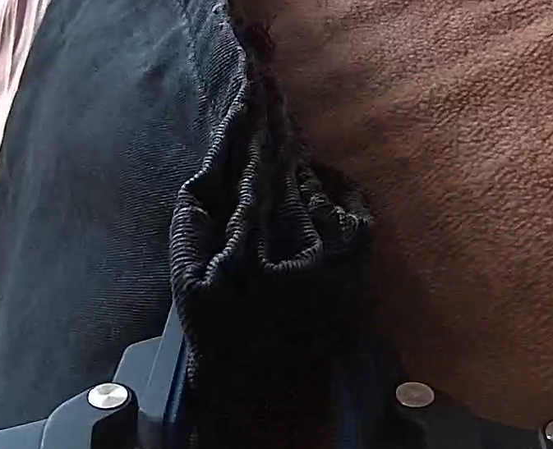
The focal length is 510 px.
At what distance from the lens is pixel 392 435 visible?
0.255ft

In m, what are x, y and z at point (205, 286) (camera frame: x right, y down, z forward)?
(-0.012, 0.011, 0.090)

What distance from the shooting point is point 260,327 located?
3.80 inches

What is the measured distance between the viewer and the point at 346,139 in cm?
15.4

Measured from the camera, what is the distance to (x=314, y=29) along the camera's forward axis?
174 mm

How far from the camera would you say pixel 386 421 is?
0.080m

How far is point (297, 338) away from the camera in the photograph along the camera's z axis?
0.101 m

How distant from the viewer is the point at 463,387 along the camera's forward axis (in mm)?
116

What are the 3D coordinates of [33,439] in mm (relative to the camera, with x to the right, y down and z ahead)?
(-38, 35, 73)

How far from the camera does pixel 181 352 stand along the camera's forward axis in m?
0.093

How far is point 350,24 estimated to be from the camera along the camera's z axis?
16.3cm

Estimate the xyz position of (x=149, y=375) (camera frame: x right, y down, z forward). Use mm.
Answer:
(-22, 26, 88)
